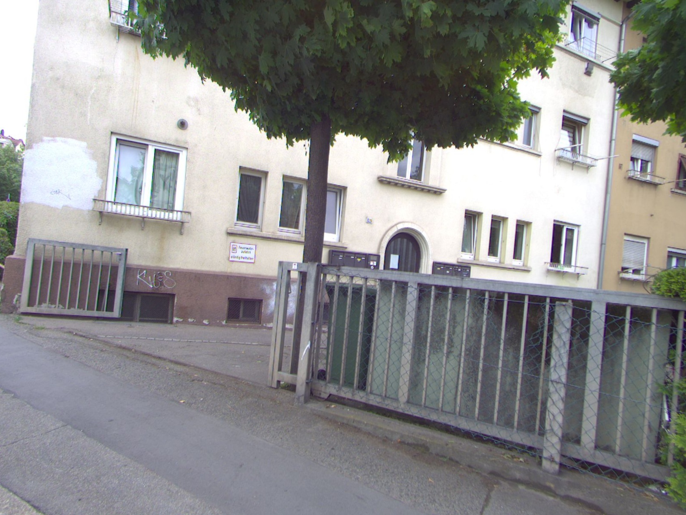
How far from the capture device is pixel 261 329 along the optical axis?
8.04 m

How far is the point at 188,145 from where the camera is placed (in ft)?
24.8

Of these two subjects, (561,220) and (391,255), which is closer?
(391,255)

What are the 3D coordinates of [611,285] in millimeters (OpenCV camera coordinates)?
(7994, 810, 12665)

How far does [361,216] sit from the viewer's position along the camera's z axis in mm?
9080

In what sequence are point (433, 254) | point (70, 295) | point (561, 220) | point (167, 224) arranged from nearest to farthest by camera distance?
point (70, 295)
point (167, 224)
point (433, 254)
point (561, 220)

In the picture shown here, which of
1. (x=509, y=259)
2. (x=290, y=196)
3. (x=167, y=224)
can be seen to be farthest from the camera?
(x=509, y=259)

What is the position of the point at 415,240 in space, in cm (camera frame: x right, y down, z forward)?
(167, -38, 973)

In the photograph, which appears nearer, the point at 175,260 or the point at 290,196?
the point at 175,260

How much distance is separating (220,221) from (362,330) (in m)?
4.80

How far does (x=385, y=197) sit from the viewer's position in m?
9.32

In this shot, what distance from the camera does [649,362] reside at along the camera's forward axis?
279 centimetres

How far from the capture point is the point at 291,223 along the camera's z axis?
8.85m

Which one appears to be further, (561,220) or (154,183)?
(561,220)

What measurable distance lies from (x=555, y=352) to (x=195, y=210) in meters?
6.46

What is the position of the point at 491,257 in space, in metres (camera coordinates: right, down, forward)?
(3.82, 0.00, 10.90)

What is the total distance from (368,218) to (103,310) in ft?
17.4

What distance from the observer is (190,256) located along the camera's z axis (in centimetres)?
757

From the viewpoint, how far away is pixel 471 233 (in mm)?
10759

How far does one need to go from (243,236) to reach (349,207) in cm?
233

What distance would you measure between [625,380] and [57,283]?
7.43 meters

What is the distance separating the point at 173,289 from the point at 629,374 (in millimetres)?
6706

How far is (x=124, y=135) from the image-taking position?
7127 millimetres
